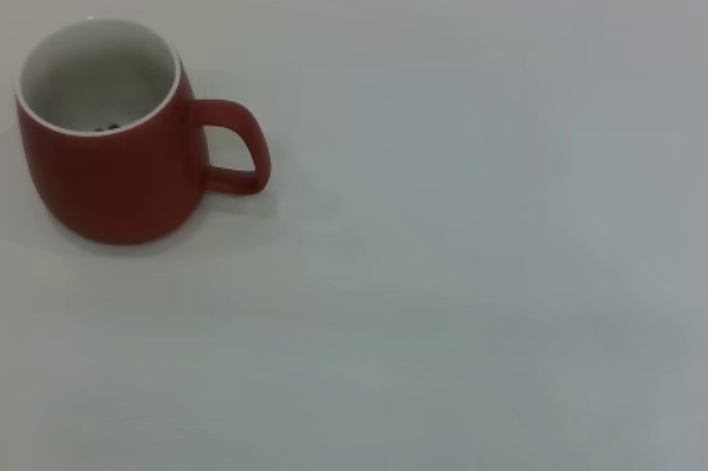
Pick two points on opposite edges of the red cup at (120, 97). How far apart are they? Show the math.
Actual size ≈ 11.0 cm
Opposite edges: (86, 22), (178, 225)
Size in pixels = sqrt((178 - 86)^2 + (225 - 22)^2) = 223 px
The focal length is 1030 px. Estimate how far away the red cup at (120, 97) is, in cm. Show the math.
Distance from the camera = focal length * actual size / size in pixels = 1030 * 11.0 / 223 = 50.8 cm
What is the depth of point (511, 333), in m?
0.54
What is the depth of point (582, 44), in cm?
64.7
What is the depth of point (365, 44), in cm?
64.2
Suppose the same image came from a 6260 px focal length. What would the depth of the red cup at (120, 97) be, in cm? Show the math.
Distance from the camera = focal length * actual size / size in pixels = 6260 * 11.0 / 223 = 308.8 cm
